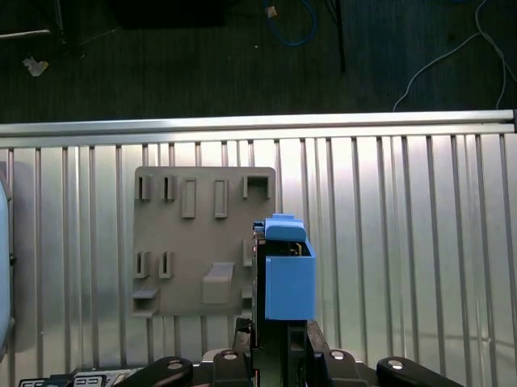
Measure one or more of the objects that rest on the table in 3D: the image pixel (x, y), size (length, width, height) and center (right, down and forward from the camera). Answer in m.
1. gray plastic fixture board: [193, 233]; [0.212, 0.200, 0.145]; [-0.077, 0.065, 0.401] m

